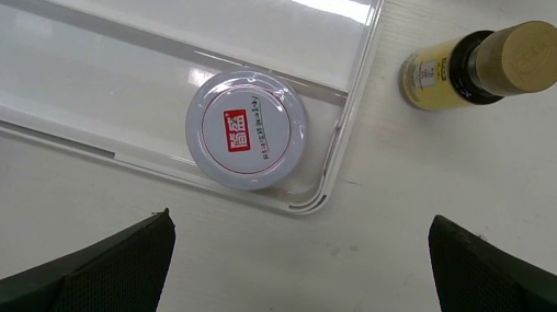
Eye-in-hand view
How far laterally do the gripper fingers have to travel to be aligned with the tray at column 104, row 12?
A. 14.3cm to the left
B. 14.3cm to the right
A
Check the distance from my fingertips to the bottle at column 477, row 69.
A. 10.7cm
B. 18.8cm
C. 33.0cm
A
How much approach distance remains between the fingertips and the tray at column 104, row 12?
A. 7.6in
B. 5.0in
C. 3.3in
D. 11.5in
A
